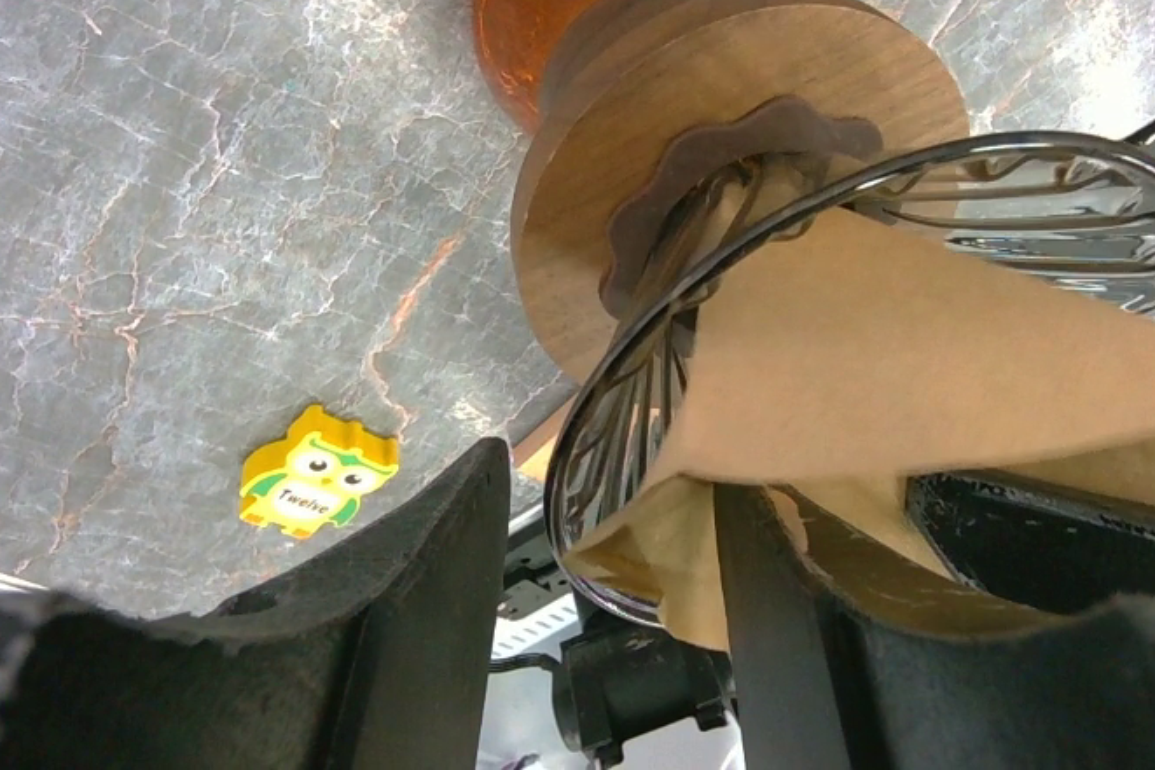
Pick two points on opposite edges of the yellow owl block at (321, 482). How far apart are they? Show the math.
True size ≈ 5.4 cm
Opposite edges: (276, 440), (355, 513)
Size in pixels = sqrt((355 - 276)^2 + (513 - 440)^2) = 108 px
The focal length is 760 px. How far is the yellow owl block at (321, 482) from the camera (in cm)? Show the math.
Depth = focal length * true size / size in pixels = 760 * 5.4 / 108 = 38.0 cm
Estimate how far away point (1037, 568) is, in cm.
13.6
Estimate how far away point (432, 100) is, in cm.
26.6
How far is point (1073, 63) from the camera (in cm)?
32.4
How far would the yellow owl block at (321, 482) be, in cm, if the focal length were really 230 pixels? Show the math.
Depth = focal length * true size / size in pixels = 230 * 5.4 / 108 = 11.5 cm
